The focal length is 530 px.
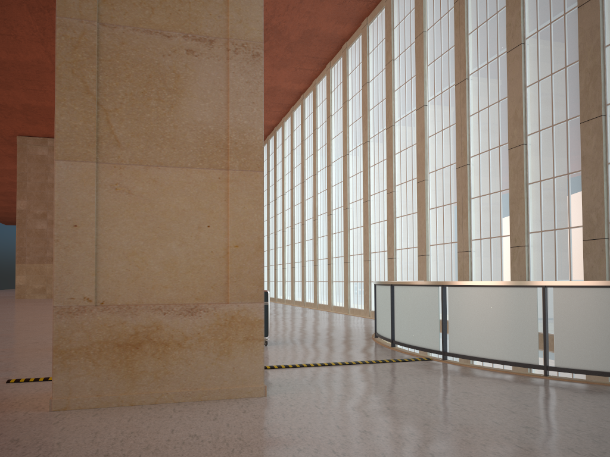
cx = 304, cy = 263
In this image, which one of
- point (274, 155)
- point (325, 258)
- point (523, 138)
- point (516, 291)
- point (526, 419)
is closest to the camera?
point (526, 419)

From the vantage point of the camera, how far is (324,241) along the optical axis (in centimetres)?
3872

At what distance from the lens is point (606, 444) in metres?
5.74

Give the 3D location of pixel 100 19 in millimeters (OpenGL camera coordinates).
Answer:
(-2990, 3575, -7726)

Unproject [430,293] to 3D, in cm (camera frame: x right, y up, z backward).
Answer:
(288, -69, -1212)

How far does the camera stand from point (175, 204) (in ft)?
26.1

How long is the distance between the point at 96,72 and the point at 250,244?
336 centimetres

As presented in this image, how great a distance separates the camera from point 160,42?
7957 mm

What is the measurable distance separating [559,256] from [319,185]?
81.9ft

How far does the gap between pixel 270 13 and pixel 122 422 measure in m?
29.1

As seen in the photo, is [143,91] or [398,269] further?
[398,269]

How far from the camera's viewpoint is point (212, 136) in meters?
8.14

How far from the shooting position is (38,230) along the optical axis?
185 ft

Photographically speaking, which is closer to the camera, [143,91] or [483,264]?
[143,91]

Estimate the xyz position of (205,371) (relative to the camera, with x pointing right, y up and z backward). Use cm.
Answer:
(-150, -163, -796)

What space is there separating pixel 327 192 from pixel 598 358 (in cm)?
2954

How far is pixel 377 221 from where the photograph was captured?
29894 mm

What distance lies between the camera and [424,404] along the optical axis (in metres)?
7.62

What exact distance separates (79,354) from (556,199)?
14960 millimetres

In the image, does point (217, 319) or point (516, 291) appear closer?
point (217, 319)

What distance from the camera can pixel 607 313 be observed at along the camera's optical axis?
9036 millimetres

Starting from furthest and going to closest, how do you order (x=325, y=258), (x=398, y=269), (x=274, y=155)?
1. (x=274, y=155)
2. (x=325, y=258)
3. (x=398, y=269)

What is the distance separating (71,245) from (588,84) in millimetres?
14919
